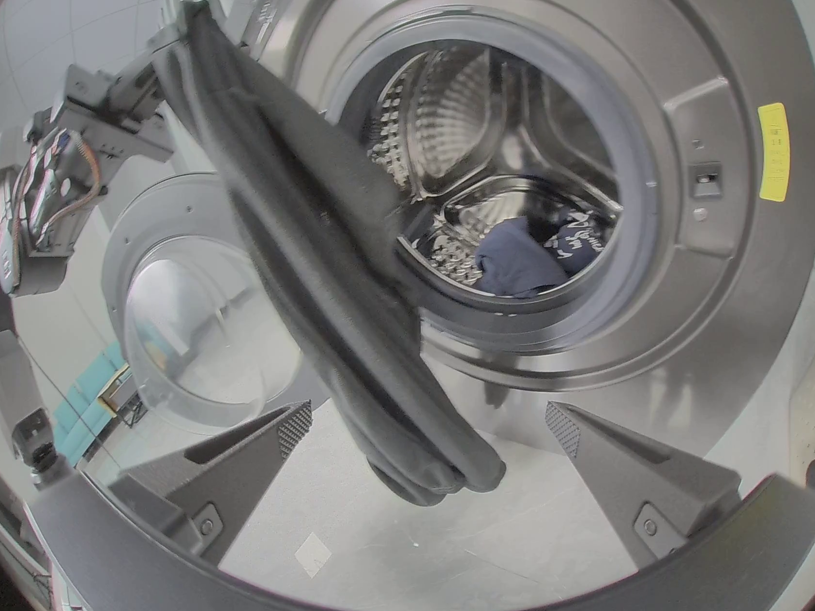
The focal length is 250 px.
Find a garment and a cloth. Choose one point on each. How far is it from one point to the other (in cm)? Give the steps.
Garment: pixel (579, 240), depth ≈ 39.8 cm
Cloth: pixel (517, 269), depth ≈ 31.0 cm
Difference in the image plane ≈ 16.3 cm
Depth difference = 39.8 − 31.0 = 8.8 cm
Total distance = √(difference in the image plane² + depth difference²) = √(16.3² + 8.8²) = 18.5 cm
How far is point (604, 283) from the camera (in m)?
0.170
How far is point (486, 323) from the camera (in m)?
0.306
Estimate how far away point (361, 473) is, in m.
0.503
